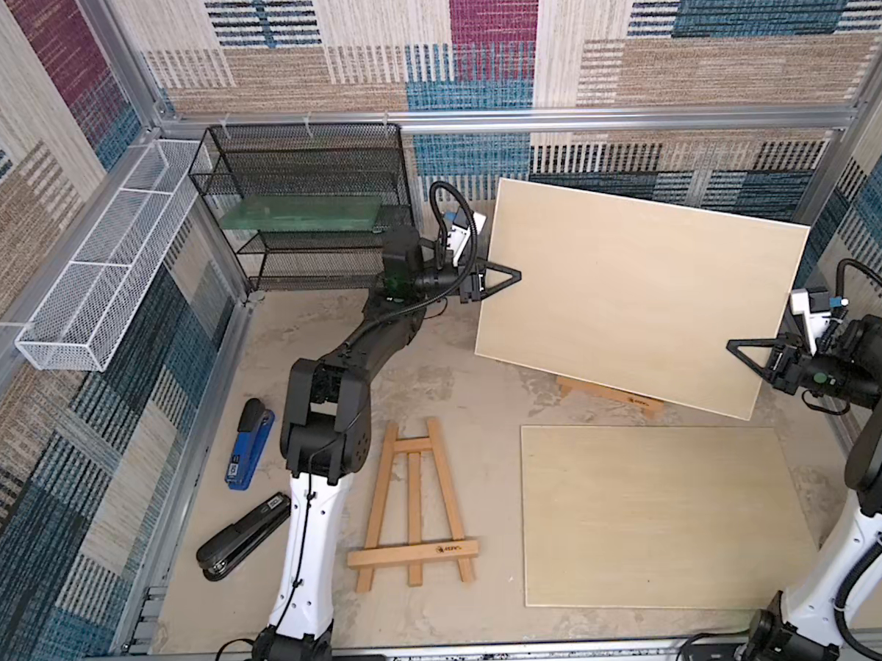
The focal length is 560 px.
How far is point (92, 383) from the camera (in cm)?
80.4
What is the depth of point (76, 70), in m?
0.783
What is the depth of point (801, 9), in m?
0.842
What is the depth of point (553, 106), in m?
0.965
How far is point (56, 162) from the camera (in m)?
0.743
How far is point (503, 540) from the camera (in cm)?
86.9
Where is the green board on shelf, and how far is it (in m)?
(253, 211), 1.003 m
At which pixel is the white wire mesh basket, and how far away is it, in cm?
(85, 307), 73.2 cm
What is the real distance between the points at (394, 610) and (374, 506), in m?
0.157
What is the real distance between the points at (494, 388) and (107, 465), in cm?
62.8
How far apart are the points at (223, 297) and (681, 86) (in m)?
1.001
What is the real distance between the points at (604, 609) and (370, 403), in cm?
46.5
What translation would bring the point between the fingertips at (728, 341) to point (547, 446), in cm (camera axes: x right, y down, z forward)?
-25.8, 18.8, 14.0
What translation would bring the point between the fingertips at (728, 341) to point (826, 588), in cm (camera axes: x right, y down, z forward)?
1.3, 27.1, -22.1
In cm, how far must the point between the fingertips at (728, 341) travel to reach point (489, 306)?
37.7
